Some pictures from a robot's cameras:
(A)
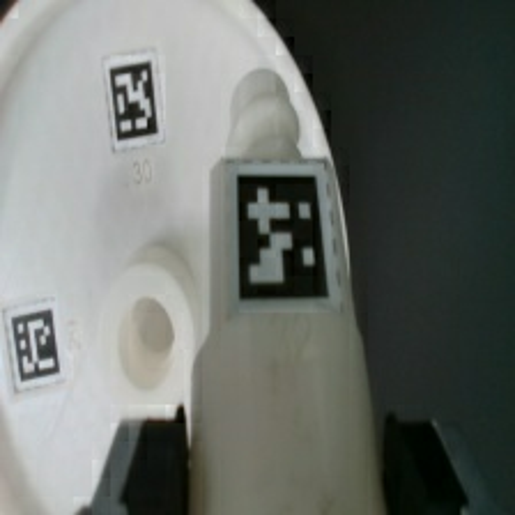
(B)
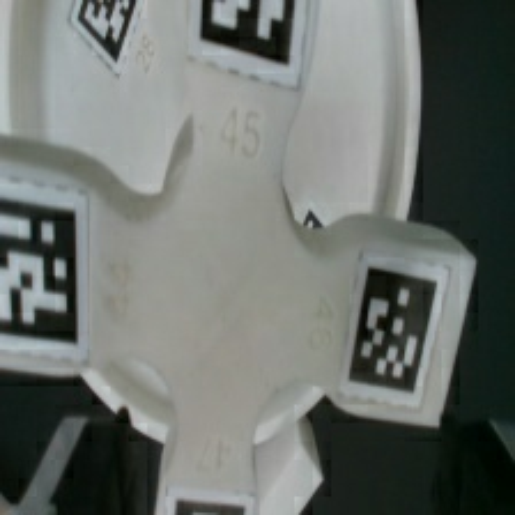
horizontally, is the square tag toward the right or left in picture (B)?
right

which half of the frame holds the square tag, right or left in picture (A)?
left

